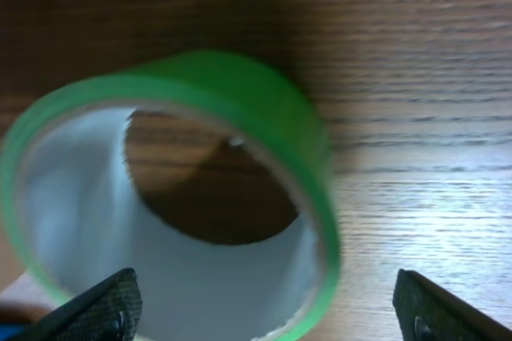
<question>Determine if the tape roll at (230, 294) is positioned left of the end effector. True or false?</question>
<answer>True</answer>
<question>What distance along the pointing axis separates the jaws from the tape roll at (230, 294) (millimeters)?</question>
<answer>16 mm</answer>
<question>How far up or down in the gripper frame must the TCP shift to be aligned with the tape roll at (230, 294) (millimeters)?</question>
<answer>Down 21 mm</answer>
